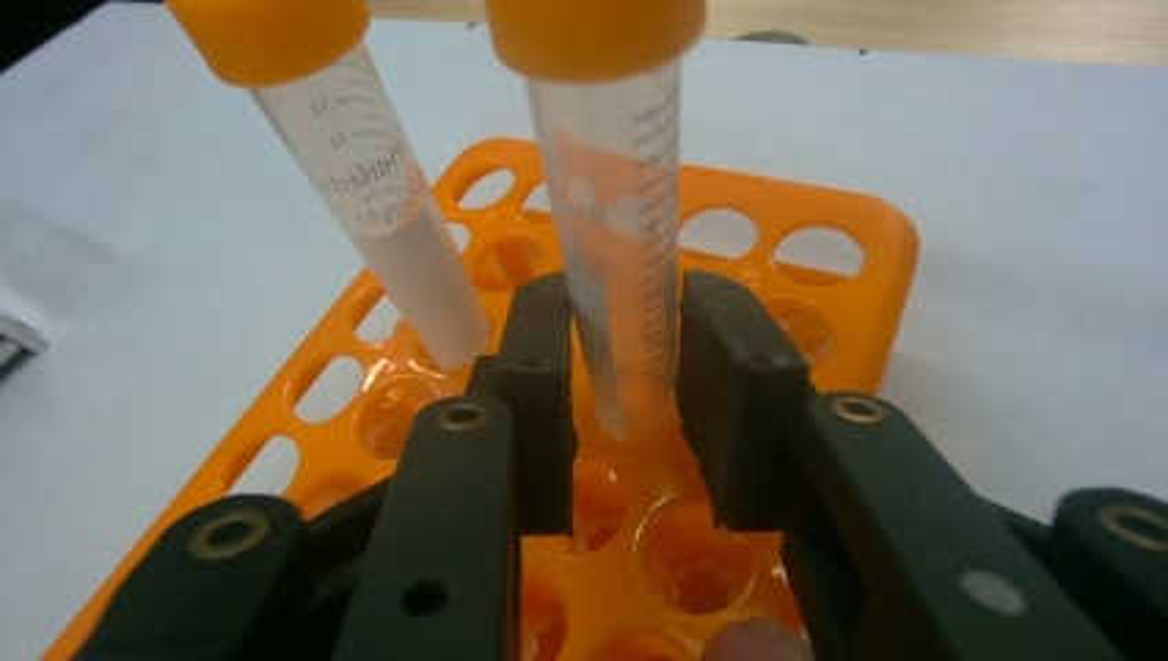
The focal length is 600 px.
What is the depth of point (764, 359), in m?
0.08
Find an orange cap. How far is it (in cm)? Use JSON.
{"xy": [566, 39], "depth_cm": 4.9}
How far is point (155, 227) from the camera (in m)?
0.29
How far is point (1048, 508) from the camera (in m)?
0.13
